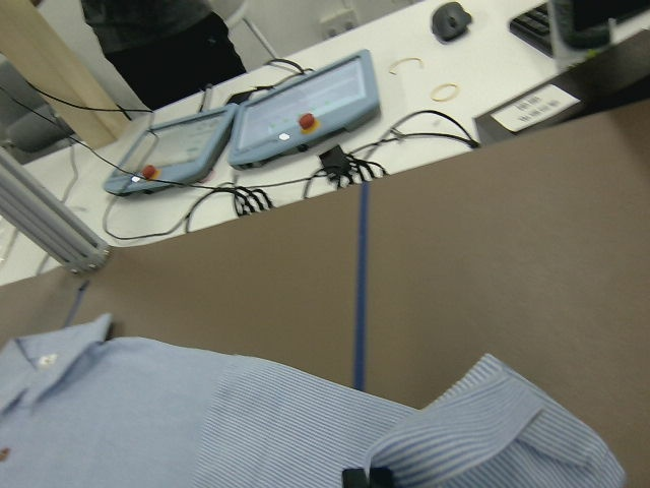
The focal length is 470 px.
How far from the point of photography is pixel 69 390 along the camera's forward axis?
1.657ft

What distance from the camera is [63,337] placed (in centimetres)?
57.4

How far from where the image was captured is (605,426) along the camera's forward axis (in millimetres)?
280

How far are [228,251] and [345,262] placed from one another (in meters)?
0.164

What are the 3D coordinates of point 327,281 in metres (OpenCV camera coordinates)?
(0.001, 0.037, 0.454)

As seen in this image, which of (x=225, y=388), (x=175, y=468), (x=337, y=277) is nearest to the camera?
(x=175, y=468)

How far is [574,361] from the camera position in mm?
312

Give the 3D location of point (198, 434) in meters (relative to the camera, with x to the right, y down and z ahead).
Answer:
(-0.108, 0.163, 0.398)

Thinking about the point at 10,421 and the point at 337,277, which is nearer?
the point at 337,277

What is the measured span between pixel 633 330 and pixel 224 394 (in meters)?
0.319

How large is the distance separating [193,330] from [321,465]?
0.699 ft

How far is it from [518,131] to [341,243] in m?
0.245

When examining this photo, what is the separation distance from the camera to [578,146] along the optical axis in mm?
433

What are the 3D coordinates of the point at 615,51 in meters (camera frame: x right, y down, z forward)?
(0.346, -0.228, 0.558)

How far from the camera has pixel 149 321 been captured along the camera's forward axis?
529 mm

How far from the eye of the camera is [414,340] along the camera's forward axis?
0.373 meters

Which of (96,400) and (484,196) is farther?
(96,400)

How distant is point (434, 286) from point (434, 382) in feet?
0.286

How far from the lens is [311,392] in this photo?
380mm

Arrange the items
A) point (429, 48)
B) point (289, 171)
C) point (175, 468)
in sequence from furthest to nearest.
point (429, 48) > point (289, 171) > point (175, 468)

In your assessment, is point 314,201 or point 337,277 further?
point 314,201

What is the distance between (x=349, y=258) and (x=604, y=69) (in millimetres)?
380

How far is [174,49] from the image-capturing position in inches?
52.72
